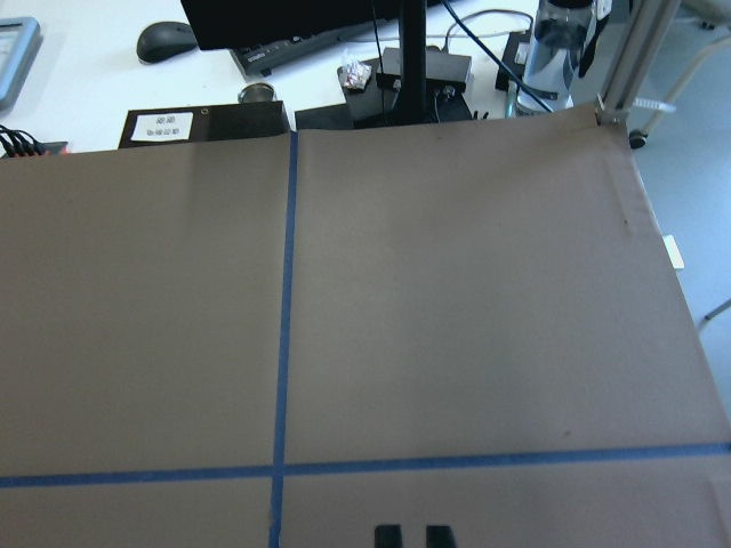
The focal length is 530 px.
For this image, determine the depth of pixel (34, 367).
53.9 centimeters
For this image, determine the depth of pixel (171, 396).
51.5 centimeters
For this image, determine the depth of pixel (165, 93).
88.0 centimeters
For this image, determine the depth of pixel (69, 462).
49.0 centimeters
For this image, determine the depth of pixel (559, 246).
56.8 centimeters
